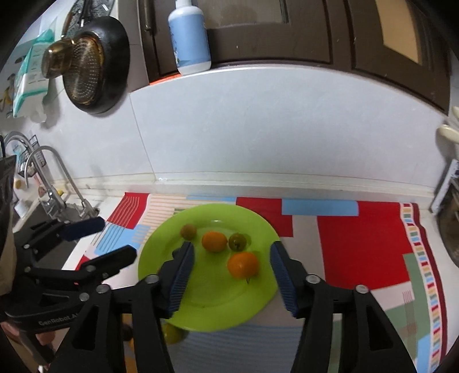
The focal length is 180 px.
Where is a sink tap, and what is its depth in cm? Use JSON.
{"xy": [88, 211], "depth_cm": 36.4}
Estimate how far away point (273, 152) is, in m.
0.284
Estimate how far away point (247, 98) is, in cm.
23.2
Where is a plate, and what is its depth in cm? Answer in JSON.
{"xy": [215, 301], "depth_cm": 19.8}
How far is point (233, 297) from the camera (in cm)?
19.9
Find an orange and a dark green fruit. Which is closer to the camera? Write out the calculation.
Orange: at (243, 266), depth ≈ 20.4 cm
Dark green fruit: at (238, 242), depth ≈ 24.3 cm
Compare the depths: 20.4 < 24.3
Closer: orange
